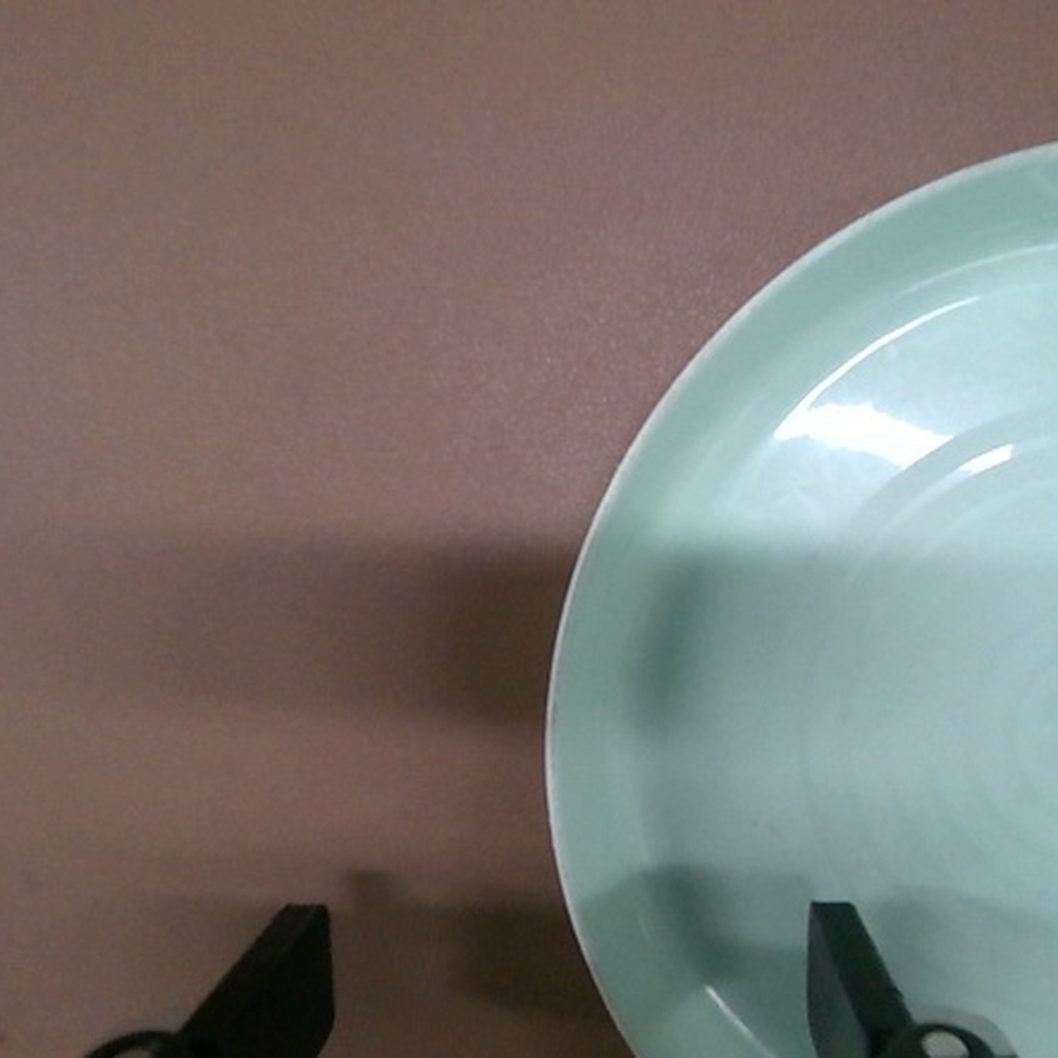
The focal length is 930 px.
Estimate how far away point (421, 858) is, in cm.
16.4
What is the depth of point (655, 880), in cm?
15.9
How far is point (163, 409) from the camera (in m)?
0.159
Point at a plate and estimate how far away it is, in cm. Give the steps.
Position in the image: (970, 631)
Opposite edges: (964, 173), (964, 1011)
Apparent size = 1011 - 173 = 838 px
Actual size: about 13.9 cm
Depth = focal length * actual size / apparent size = 930 * 13.9 / 838 = 15.4 cm
